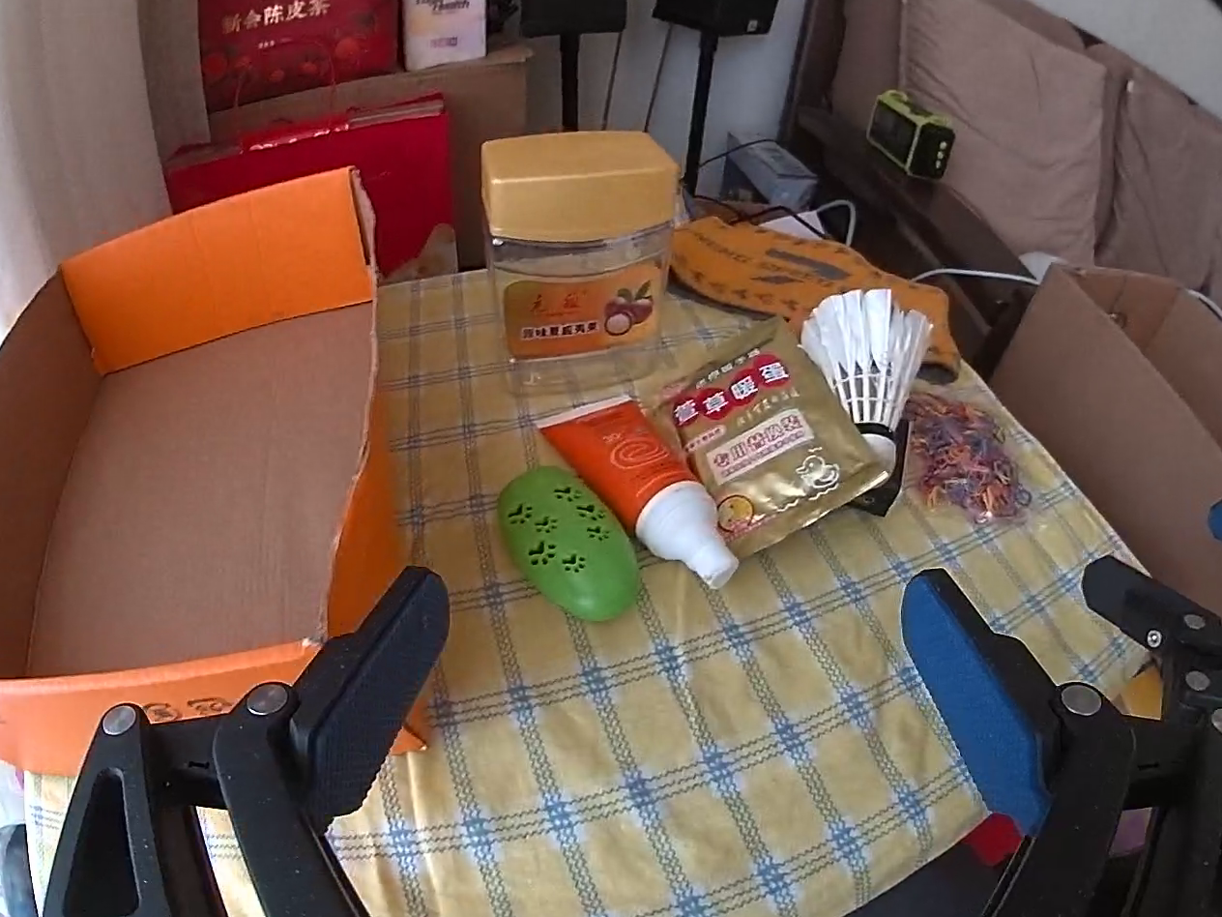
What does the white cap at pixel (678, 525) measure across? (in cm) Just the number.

2.6

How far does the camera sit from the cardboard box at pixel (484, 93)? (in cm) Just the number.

56.9

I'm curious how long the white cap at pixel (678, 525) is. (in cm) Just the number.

4.3

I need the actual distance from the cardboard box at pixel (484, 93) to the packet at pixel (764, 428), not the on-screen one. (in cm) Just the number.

52.7

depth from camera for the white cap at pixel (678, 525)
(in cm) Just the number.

23.1

